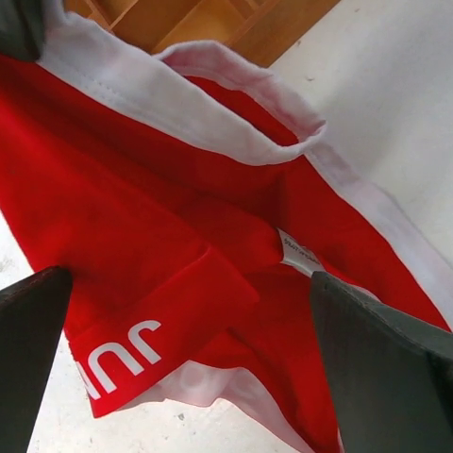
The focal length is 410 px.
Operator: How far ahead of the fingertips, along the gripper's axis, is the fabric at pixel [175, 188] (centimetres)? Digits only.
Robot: 3.0
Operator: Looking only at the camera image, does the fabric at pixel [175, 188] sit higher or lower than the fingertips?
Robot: higher
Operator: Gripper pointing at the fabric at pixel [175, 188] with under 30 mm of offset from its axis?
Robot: yes
